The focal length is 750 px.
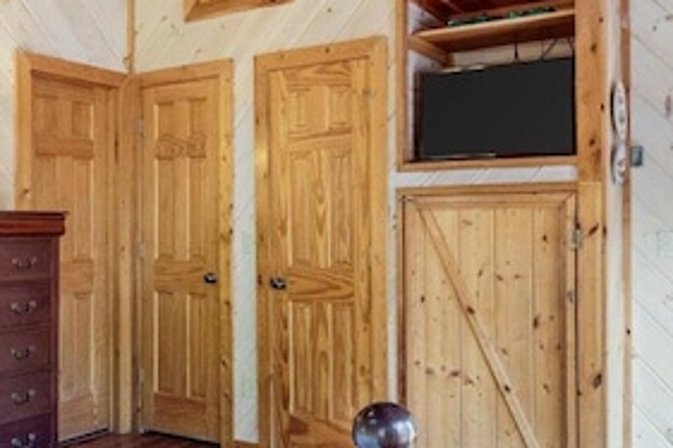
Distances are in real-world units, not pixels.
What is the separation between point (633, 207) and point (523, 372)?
1014mm

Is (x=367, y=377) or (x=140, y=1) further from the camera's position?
(x=140, y=1)

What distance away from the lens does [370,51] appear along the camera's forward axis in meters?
3.83

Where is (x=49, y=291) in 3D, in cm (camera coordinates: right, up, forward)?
(-138, -32, 361)

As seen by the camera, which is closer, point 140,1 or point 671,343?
point 671,343

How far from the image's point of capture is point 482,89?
3589mm

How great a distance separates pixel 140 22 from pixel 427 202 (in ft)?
7.45

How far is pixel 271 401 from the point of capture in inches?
163

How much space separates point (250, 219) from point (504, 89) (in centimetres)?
158

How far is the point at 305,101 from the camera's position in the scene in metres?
4.06

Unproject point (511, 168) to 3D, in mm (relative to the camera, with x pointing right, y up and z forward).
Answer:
(808, 256, 3470)

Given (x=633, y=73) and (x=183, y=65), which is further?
(x=183, y=65)

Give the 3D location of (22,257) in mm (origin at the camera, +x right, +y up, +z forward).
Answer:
(-1450, -154, 3470)

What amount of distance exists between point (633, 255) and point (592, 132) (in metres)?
0.80

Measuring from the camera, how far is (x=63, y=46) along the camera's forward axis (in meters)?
4.28

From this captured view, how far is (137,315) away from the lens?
4.67 meters

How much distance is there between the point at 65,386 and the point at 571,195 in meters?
3.01

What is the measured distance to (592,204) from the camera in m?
3.24

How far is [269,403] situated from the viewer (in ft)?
13.6

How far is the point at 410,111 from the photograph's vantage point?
3.81 meters

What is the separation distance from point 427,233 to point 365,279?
1.36 ft
